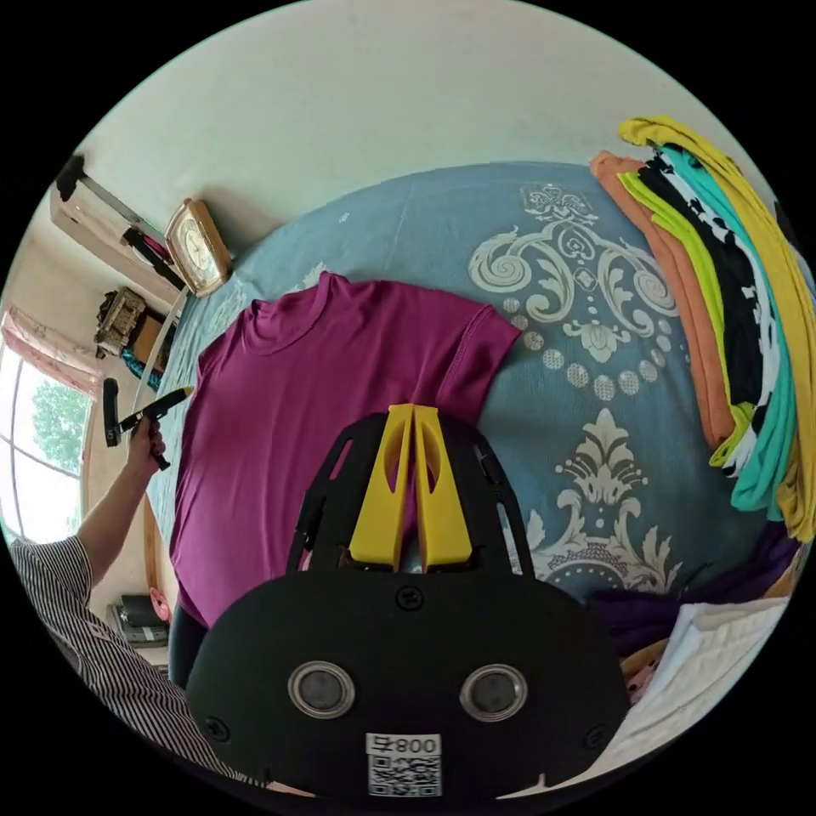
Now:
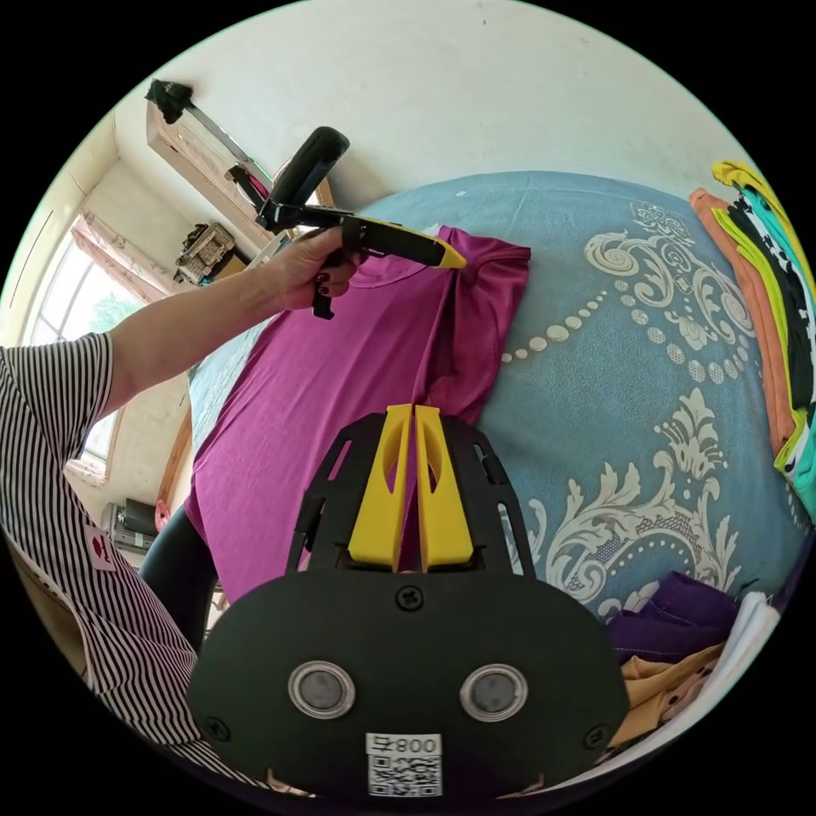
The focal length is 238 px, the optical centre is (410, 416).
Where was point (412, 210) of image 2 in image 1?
[299, 246]
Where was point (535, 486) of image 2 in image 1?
hidden
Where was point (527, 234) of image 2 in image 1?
[408, 260]
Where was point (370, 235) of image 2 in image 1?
moved
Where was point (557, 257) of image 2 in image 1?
[440, 283]
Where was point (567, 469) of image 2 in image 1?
hidden
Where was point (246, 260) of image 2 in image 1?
[161, 318]
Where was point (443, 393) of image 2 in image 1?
hidden
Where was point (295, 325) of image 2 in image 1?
[214, 402]
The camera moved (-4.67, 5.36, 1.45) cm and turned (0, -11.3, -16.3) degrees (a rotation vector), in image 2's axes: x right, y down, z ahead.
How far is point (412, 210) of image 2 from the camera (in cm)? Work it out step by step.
In image 1: (299, 246)
Lens distortion: too large to triangulate
Estimated depth ≈ 38.3 cm
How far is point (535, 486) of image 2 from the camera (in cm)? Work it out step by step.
In image 1: hidden, so can't triangulate
Estimated depth ≈ 13.0 cm
